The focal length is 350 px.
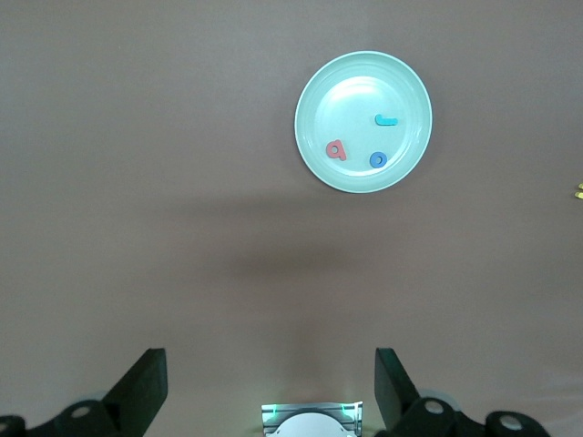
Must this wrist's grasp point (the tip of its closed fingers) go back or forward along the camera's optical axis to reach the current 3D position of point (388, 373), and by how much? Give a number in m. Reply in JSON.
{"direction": "back", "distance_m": 0.037}

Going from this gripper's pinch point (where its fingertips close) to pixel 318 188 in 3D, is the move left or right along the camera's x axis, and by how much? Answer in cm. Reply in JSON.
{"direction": "right", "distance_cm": 4.8}

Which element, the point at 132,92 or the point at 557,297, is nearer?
the point at 132,92

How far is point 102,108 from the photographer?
1.690 feet

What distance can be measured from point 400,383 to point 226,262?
0.493 meters

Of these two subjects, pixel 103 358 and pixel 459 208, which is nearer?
pixel 459 208

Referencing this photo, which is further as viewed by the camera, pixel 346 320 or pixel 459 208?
pixel 346 320

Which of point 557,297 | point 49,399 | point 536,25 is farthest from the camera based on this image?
point 49,399

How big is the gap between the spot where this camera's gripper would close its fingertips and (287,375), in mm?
541

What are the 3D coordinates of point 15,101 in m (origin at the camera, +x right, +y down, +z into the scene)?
(-0.406, -0.176, 0.510)

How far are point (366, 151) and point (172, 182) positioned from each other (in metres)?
0.303

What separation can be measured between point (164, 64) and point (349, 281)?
0.442 metres

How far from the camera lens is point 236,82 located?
20.05 inches

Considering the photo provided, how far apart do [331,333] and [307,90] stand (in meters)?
0.411

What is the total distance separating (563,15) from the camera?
1.617ft

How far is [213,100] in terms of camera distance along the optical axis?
51.6 centimetres

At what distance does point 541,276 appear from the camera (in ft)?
1.995

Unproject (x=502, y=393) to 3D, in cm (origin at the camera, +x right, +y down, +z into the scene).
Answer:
(40.4, 33.3, 67.9)

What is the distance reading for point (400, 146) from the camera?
0.534 metres

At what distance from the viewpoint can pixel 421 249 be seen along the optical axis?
58.9 centimetres

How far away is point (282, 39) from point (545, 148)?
43.5cm

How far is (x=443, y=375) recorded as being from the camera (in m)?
0.663

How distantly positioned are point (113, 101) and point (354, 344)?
56.2 cm

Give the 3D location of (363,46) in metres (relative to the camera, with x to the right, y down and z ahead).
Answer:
(0.098, -0.250, 0.499)

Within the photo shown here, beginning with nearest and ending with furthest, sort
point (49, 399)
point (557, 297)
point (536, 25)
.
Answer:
1. point (536, 25)
2. point (557, 297)
3. point (49, 399)

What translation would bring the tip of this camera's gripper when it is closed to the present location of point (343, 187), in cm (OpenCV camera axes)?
(8.5, -11.6, 37.2)

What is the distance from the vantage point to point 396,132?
1.737ft
